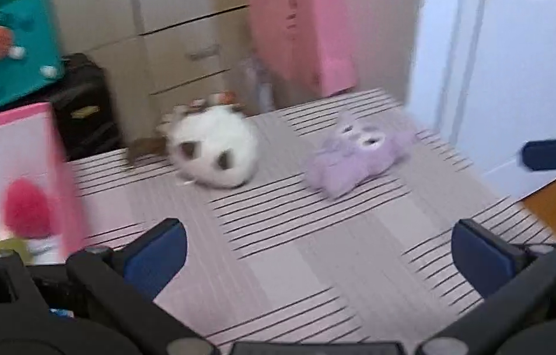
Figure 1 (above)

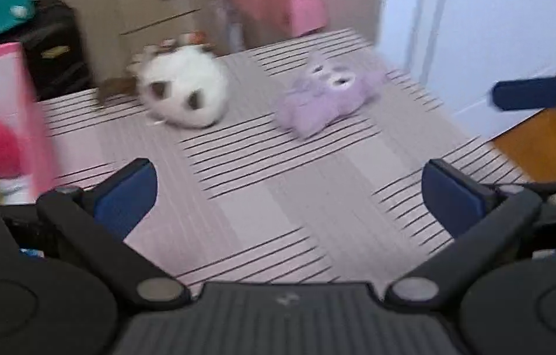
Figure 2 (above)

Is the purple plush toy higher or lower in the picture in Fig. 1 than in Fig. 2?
lower
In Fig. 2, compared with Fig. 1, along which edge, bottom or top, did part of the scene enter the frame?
bottom
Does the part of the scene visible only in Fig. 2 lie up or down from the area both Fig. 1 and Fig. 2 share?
down
